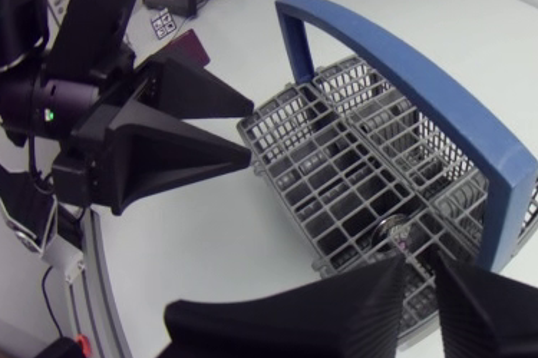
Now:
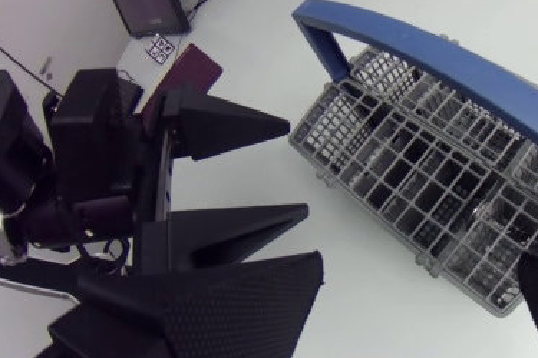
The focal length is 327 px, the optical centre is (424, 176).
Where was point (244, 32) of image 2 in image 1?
[241, 33]
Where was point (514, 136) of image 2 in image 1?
[447, 168]
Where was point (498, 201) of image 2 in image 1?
[414, 225]
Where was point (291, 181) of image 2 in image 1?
[236, 179]
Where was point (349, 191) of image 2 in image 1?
[272, 182]
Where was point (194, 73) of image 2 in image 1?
[184, 57]
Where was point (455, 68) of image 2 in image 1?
[391, 55]
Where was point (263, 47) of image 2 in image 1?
[252, 52]
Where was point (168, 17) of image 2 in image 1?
out of view
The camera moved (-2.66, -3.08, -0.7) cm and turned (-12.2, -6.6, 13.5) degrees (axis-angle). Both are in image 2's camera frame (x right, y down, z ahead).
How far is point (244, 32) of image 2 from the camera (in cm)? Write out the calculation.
In image 1: (241, 33)
Lens distortion: too large to triangulate
Depth ≈ 53.9 cm
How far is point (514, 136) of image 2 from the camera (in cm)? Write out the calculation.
In image 1: (447, 168)
Lens distortion: small
Corrected for the turn = (447, 168) rotated by (12.2, 6.6, -13.5) degrees = (475, 87)
Shift in y = 87 − 136 = -49 px
Pixels from centre = 87 − 176 = -89 px
Depth = (focal length × move down − pixels from centre × move ahead) / shift = (327 × (-3.08) − (-89) × (-0.7)) / (-49) = (-1007.16 − 62.3) / (-49) = -1069.46 / (-49) = 21.8 cm
